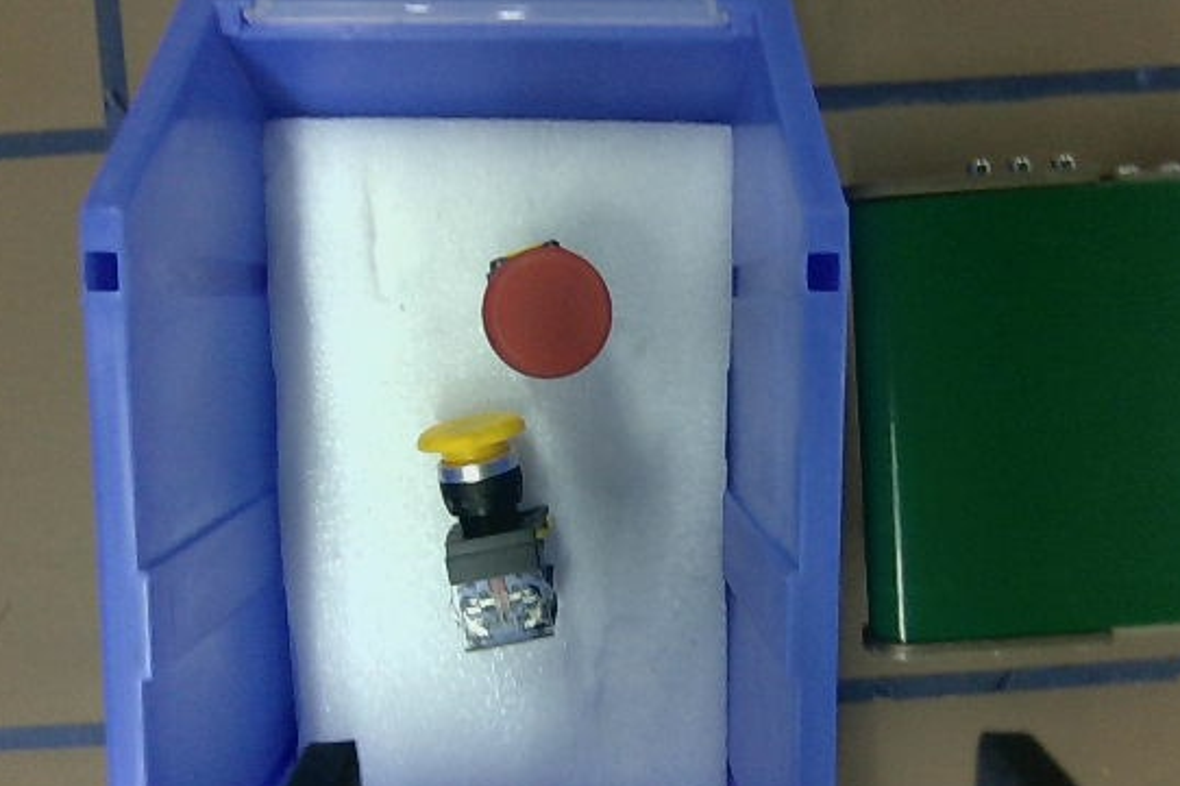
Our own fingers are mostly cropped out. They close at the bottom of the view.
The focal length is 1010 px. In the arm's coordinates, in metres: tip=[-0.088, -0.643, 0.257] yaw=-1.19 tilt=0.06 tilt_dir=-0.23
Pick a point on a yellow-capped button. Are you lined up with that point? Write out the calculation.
Yellow-capped button: at (469, 440)
Going straight down, the gripper lands at: (601, 516)
Error right in the picture ≈ -0.046 m
Error up in the picture ≈ 0.033 m
Picture right, in the arm's axes = (cos(yaw), sin(yaw)) = (cos(-1.19), sin(-1.19)) = (0.372, -0.928)
Picture up, in the arm's axes = (-sin(yaw), cos(yaw)) = (0.928, 0.372)
Move = error right × picture right + error up × picture up = -0.046 × (0.372, -0.928) + 0.033 × (0.928, 0.372) = (0.014, 0.055) m
New position = tip + move = (-0.088, -0.643) + (0.014, 0.055) = (-0.074, -0.588) m
Distance to move = √(0.014² + 0.055²) = 0.057 m
Lined up (within 0.02 m)? 0.057 ≥ 0.02, so no
